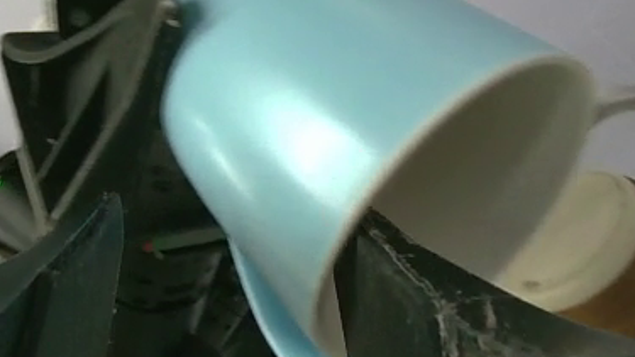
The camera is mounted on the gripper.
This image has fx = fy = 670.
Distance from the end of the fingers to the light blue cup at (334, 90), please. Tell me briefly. Approximately 41 millimetres.
